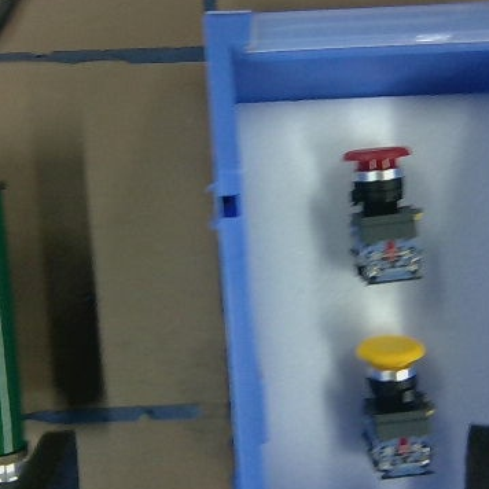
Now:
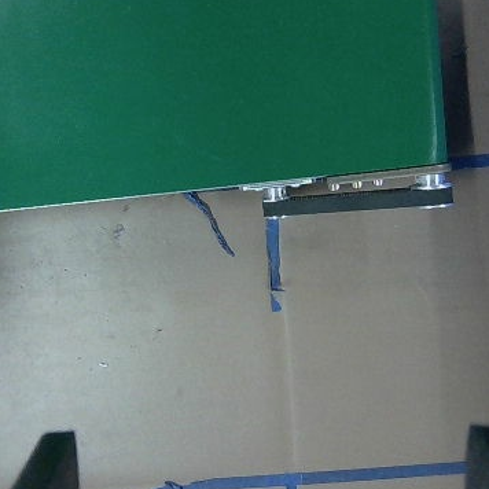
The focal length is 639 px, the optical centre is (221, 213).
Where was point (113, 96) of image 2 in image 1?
out of view
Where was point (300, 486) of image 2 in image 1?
out of view
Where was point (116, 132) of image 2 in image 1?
out of view
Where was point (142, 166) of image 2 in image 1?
out of view
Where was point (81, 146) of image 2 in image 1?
out of view
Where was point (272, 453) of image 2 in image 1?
out of view
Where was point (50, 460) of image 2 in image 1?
on the gripper
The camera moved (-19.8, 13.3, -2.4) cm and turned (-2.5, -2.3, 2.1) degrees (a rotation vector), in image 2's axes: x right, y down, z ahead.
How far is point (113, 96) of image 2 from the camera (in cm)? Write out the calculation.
Same point in image 1: out of view, so can't triangulate
Depth by eye ≈ 40.8 cm
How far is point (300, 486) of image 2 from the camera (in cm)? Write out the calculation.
Same point in image 1: out of view, so can't triangulate
Depth by eye ≈ 51.0 cm
